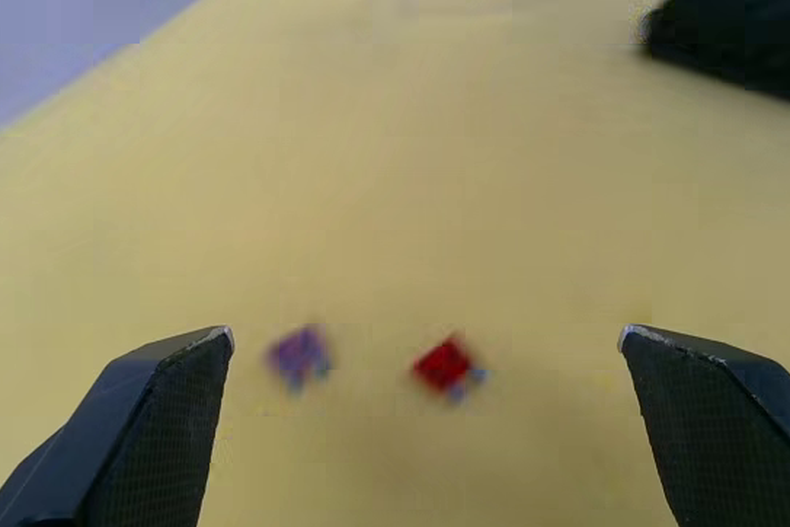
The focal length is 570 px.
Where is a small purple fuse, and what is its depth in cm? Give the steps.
Location: (300, 357)
Endpoints: (278, 371), (325, 345)
Size in the image = √((325 − 278)² + (371 − 345)²) = 54 px
Actual size ≈ 1.8 cm
Distance from the camera = focal length × actual size / size in the image = 570 × 1.8 / 54 = 19.0 cm
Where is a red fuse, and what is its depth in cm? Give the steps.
Location: (448, 369)
Endpoints: (430, 387), (468, 354)
Size in the image = √((468 − 430)² + (387 − 354)²) = 50 px
Actual size ≈ 1.6 cm
Distance from the camera = focal length × actual size / size in the image = 570 × 1.6 / 50 = 18.2 cm
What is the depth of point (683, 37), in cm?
25.7
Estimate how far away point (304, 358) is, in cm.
19.1
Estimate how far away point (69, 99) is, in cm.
35.6
